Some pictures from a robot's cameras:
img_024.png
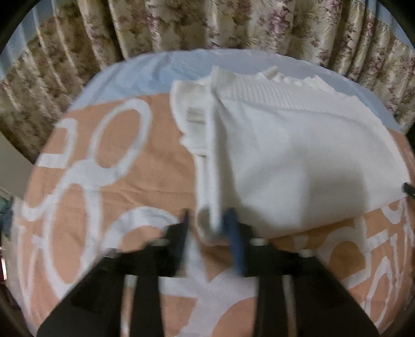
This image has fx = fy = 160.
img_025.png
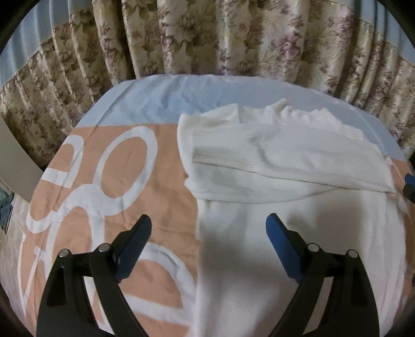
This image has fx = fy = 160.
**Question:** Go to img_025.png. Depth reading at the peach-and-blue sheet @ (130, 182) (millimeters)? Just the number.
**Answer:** 189

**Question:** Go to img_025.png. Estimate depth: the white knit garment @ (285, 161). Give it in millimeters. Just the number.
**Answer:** 190

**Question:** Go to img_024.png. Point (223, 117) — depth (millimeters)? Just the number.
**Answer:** 170

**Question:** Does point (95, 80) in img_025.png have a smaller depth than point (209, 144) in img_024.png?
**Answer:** no

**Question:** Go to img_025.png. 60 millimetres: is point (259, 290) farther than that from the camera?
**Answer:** yes

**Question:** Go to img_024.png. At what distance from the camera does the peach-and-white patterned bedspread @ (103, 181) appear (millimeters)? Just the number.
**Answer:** 158

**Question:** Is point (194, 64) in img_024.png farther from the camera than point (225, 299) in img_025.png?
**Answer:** yes

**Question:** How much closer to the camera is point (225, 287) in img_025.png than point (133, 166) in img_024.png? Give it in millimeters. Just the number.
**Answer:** 55

